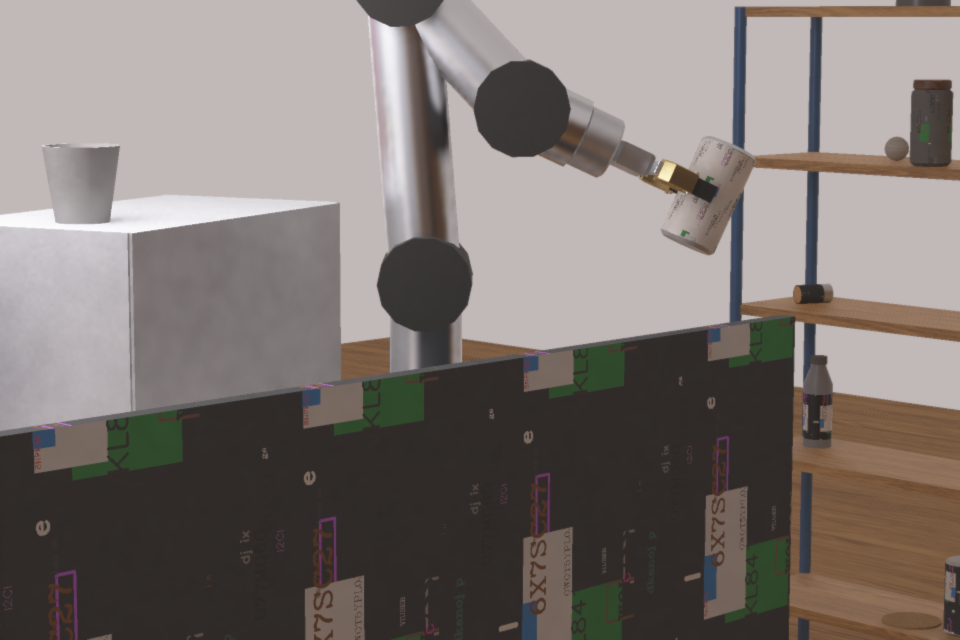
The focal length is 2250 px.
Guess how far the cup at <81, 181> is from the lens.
Its depth is about 2.36 m.
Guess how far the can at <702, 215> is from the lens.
Its depth is about 2.51 m.
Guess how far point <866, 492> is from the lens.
Its depth is about 6.05 m.
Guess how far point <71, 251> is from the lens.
Its depth is about 2.32 m.
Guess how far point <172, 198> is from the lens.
Its depth is about 2.72 m.
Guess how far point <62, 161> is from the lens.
Its depth is about 2.36 m.
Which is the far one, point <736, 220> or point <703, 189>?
The farther one is point <736, 220>.
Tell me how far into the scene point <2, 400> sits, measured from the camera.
2.38 m or so.
